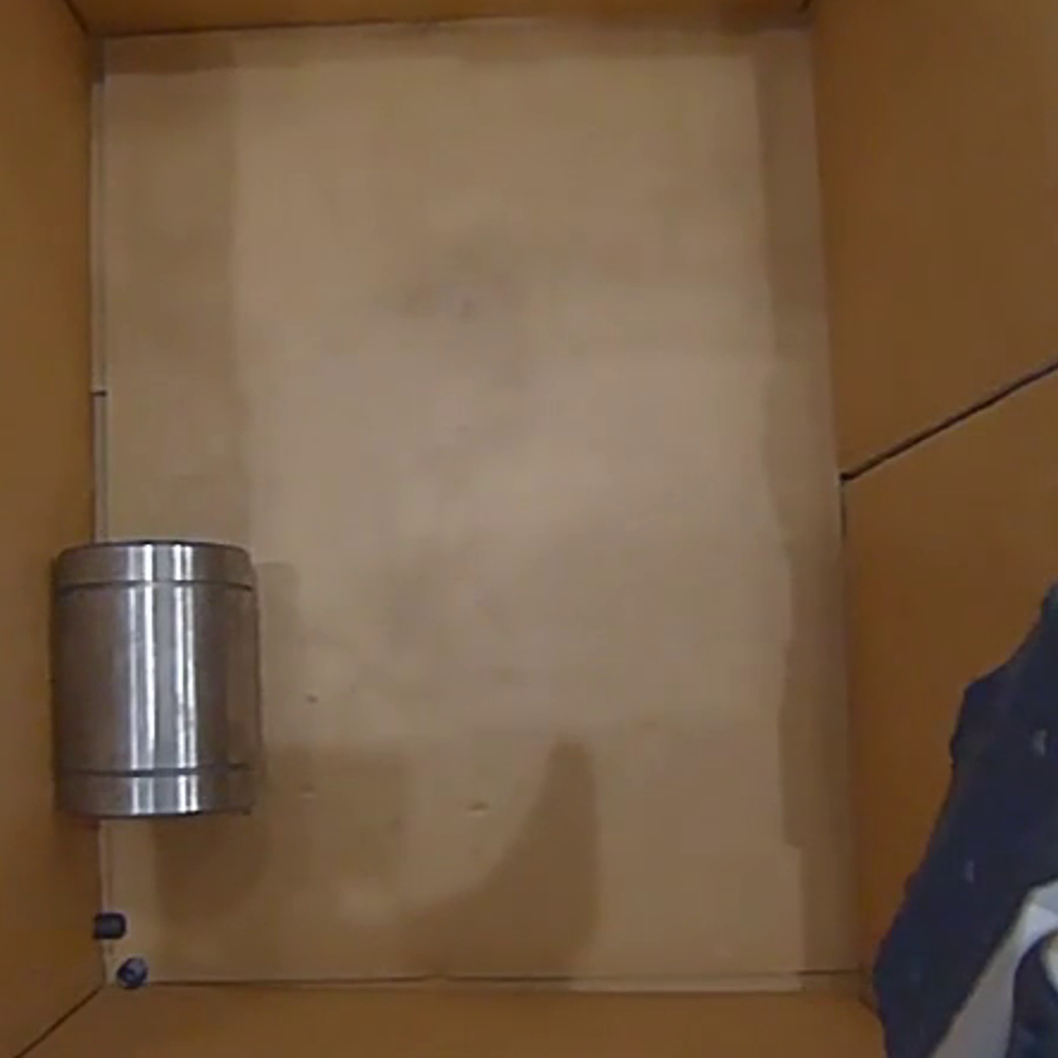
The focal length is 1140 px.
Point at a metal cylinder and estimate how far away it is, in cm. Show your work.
Pixel: (158, 624)
Edge pixels: (155, 540), (155, 816)
Size in the image = 816 - 540 = 276 px
Physical size ~ 6.9 cm
Distance = focal length * physical size / size in the image = 1140 * 6.9 / 276 = 28.5 cm
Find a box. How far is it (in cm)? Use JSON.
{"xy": [685, 58], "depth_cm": 33.3}
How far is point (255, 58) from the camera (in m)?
0.34
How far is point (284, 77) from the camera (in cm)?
33.8
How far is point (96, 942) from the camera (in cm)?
32.3
